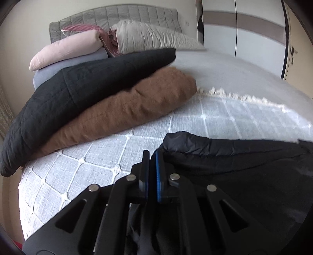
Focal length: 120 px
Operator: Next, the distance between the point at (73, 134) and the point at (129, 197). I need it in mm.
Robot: 163 mm
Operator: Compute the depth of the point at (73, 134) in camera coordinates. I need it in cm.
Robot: 16.9 cm
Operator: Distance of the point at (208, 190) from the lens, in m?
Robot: 0.066 m
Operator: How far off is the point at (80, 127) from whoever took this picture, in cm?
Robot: 17.1 cm
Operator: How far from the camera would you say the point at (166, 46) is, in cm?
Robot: 86.7 cm
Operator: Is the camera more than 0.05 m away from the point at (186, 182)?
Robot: Yep
